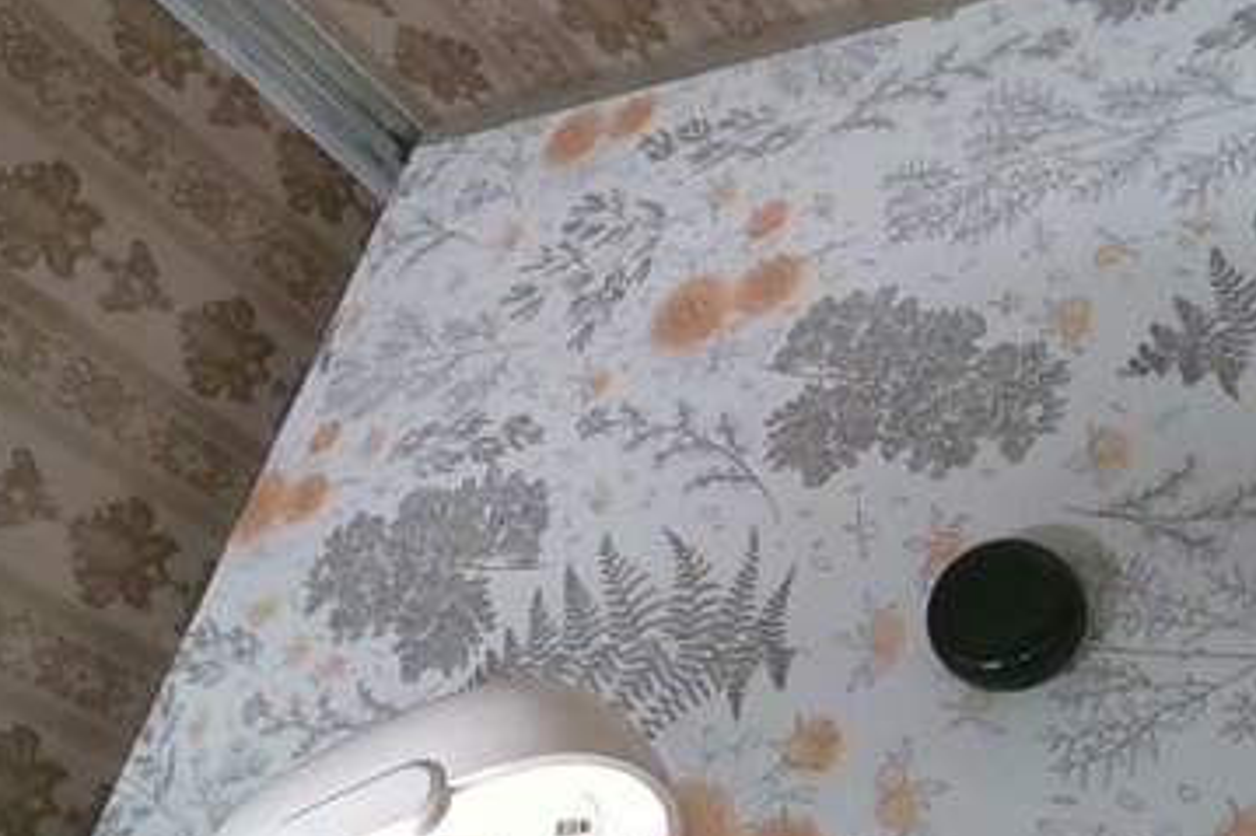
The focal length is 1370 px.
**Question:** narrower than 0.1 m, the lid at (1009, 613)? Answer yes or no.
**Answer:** Yes

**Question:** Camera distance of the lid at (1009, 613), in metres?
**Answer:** 0.416

